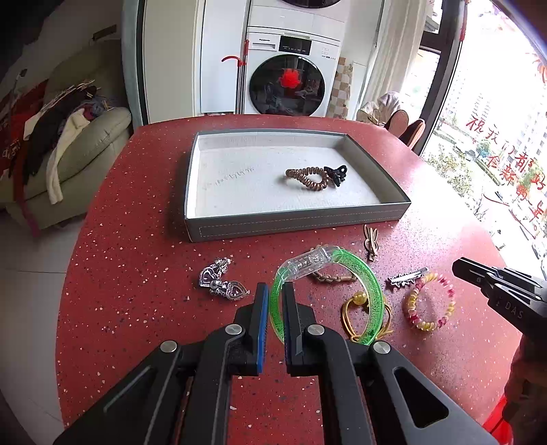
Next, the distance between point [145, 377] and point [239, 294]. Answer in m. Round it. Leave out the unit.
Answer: 0.13
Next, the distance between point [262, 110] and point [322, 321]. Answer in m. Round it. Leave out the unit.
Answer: 1.38
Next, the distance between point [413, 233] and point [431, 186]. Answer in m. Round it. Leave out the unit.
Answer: 0.22
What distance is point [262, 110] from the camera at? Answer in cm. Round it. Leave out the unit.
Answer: 122
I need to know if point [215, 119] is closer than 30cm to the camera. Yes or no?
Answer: No
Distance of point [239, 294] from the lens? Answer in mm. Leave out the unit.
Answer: 181
